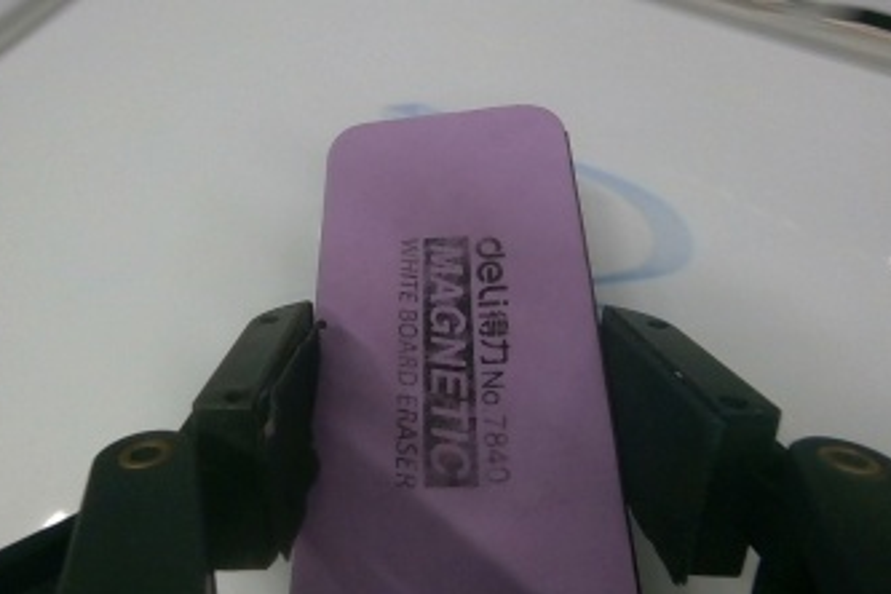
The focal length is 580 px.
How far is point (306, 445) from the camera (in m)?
0.08
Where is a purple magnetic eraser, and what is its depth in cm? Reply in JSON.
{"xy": [464, 544], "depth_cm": 7.7}
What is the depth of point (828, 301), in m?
0.12
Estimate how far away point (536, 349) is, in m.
0.09
